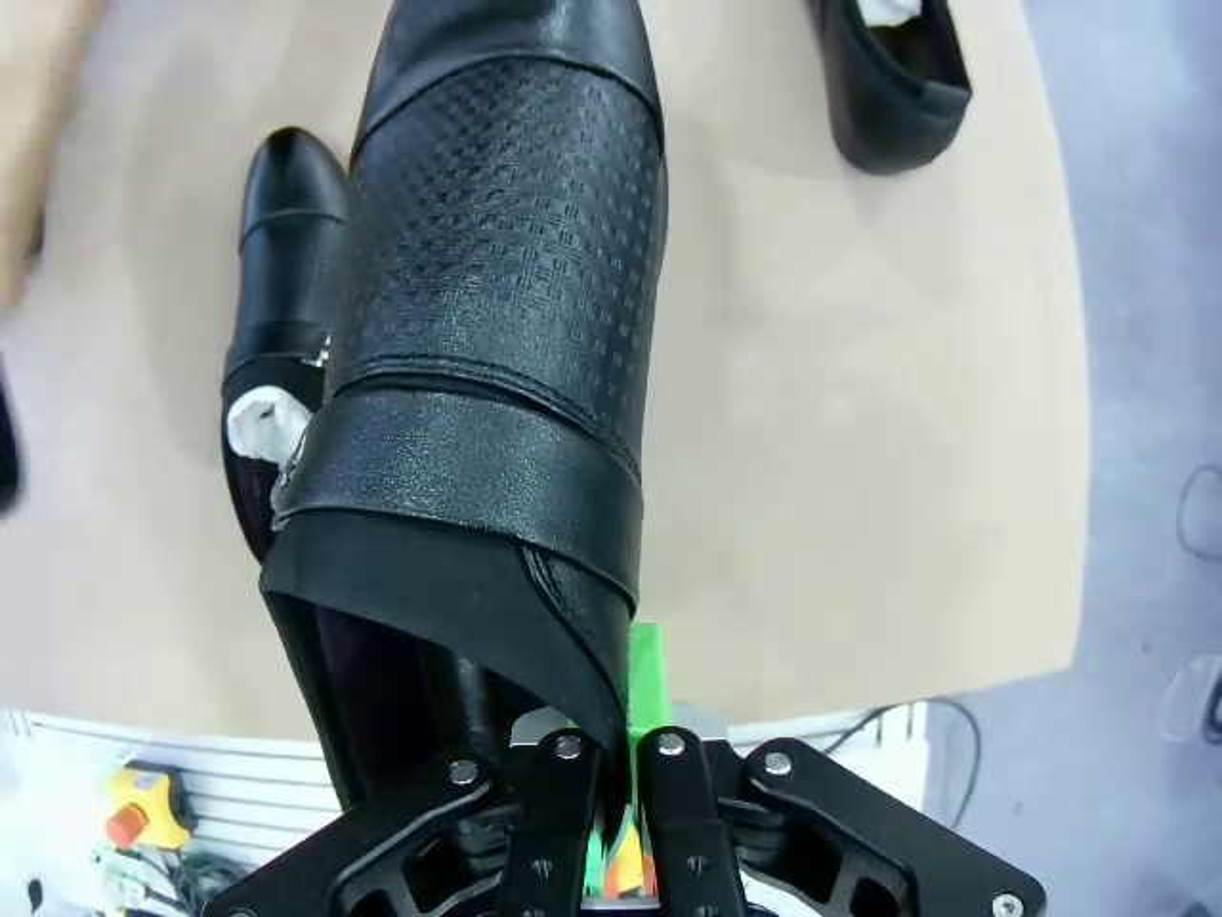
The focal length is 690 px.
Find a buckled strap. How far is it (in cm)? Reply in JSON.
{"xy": [527, 478], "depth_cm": 10.7}
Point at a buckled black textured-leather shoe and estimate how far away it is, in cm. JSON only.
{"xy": [898, 81], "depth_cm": 28.2}
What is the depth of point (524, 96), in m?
0.122
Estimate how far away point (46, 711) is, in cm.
44.1
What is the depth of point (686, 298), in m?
0.386
